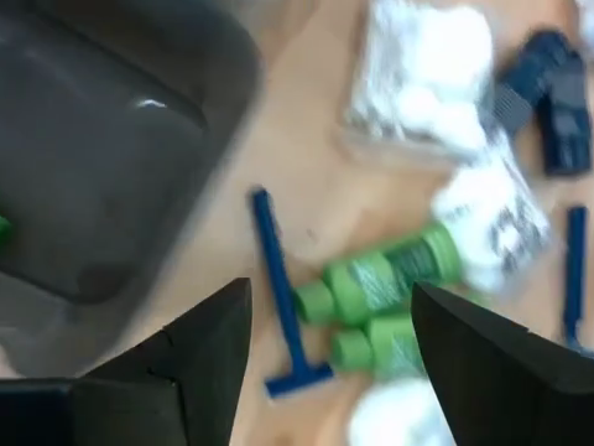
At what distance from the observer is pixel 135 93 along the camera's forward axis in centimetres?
20.7

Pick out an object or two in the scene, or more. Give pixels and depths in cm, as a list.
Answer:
- green bottles (386, 279): 22.0 cm

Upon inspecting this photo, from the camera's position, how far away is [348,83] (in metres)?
0.25

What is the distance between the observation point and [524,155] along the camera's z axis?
0.29m

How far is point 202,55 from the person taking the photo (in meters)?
0.21

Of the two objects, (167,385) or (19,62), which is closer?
(167,385)

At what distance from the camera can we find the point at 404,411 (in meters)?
0.23

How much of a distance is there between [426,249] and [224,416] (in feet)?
0.57

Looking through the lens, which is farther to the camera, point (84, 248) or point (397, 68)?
point (397, 68)

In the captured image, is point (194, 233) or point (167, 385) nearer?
point (167, 385)

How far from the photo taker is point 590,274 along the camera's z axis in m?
0.30

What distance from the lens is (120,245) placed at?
0.665 feet

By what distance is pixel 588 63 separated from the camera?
307mm

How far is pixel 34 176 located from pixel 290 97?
0.457 ft

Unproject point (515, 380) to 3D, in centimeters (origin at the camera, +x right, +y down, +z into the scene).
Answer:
(3.5, 2.5, 6.4)

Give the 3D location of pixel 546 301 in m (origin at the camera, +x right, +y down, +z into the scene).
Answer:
(0.181, 0.057, 0.288)

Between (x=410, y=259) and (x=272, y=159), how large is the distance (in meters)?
0.10

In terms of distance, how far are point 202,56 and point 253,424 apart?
0.20m
